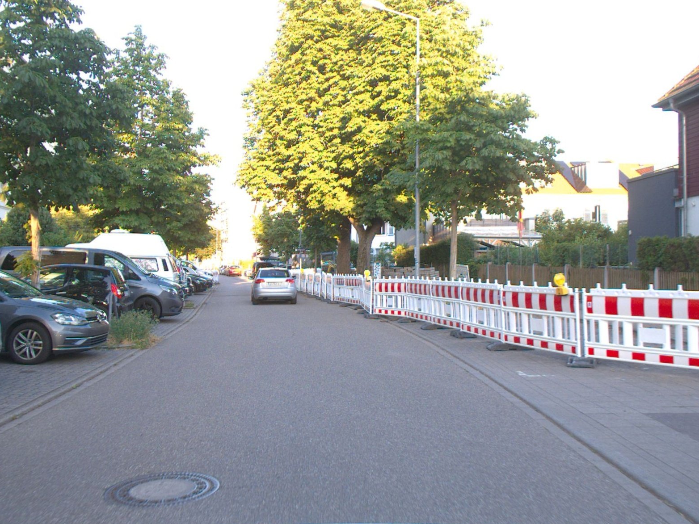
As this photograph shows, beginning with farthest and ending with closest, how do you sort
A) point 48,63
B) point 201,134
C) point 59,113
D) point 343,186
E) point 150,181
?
point 343,186
point 201,134
point 150,181
point 59,113
point 48,63

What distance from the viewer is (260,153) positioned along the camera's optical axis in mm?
36060

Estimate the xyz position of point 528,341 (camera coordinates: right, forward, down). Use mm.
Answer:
(3010, 12153, 1276)

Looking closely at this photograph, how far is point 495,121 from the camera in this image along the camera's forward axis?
20063 mm

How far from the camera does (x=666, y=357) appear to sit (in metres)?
9.85

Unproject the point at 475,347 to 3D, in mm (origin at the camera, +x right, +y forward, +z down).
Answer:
(2221, 12747, 1430)

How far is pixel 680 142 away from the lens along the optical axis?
22077mm

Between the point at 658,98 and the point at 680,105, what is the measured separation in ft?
2.24

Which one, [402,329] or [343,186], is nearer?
[402,329]

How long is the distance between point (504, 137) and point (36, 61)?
37.5 ft

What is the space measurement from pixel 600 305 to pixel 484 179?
11.7 meters

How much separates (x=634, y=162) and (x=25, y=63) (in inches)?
2111

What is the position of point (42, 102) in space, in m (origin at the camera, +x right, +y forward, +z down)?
(-5.79, 13.53, -2.86)

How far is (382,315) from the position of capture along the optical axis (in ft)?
68.9

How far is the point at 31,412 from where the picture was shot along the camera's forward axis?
7.54 meters

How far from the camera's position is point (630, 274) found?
21.1 m

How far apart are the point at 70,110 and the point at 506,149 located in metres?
10.8

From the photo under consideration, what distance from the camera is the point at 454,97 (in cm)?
2034

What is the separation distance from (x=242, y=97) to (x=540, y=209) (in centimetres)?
2460

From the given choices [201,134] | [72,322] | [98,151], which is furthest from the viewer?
[201,134]

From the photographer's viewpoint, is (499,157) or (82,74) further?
(499,157)

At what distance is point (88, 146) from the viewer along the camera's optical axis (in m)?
13.4

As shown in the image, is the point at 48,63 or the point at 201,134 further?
the point at 201,134
